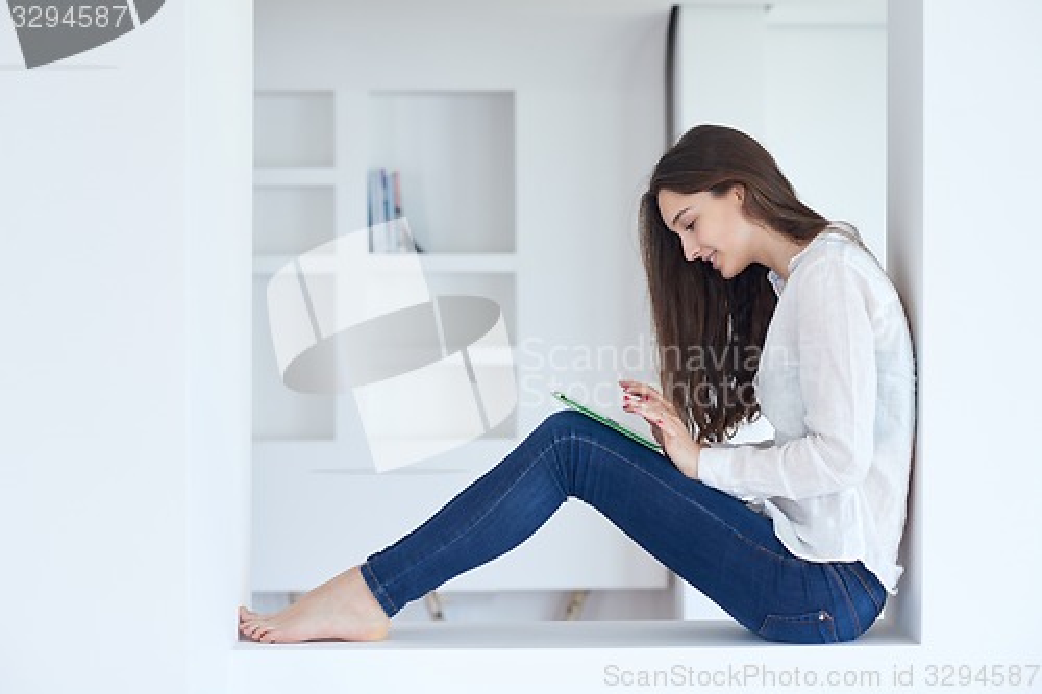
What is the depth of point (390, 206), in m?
4.852
